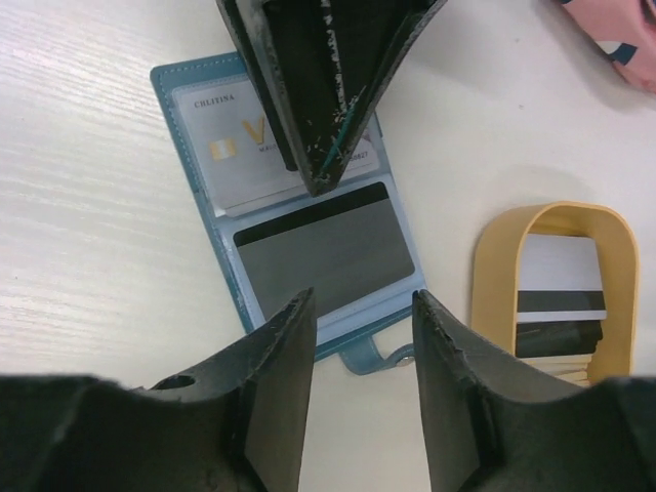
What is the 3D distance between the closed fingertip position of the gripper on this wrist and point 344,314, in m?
0.08

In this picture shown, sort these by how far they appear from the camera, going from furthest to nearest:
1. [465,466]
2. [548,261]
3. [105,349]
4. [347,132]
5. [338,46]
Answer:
[548,261] > [105,349] > [347,132] > [338,46] > [465,466]

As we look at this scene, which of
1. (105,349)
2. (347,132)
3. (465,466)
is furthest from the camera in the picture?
(105,349)

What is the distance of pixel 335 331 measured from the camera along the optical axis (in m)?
0.23

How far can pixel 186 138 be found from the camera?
8.20 inches

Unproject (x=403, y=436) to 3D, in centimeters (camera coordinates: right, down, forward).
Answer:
(4.4, 11.1, 25.4)

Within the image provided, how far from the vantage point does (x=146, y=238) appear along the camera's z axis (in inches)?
8.24

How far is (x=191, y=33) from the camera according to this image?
214 millimetres

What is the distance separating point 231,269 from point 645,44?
279mm

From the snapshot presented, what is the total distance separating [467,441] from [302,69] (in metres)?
0.13

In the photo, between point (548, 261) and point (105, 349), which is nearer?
point (105, 349)

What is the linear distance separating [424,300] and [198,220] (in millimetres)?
129

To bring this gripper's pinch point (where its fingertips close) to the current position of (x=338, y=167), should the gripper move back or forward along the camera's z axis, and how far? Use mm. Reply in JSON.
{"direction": "forward", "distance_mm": 33}

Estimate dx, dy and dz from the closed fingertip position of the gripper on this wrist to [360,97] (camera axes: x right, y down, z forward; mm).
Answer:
(0, -72, 15)

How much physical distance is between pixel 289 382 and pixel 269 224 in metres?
0.13

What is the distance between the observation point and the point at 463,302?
26.6 centimetres

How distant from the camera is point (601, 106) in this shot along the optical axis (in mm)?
303

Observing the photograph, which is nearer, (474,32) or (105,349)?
(105,349)

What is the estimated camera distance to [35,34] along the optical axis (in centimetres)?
19.5

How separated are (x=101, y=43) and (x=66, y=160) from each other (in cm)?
5.4

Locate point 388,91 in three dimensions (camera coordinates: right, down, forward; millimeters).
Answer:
(35, -87, 248)

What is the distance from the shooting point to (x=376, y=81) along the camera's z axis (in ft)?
0.53

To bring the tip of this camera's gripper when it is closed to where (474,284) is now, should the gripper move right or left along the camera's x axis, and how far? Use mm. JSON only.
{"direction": "right", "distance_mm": 76}

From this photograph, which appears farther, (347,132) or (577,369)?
(577,369)

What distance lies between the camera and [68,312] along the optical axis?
0.20 m

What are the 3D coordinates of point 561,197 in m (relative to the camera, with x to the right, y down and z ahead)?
(0.161, -0.034, 0.291)

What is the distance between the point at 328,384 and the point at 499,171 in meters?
0.17
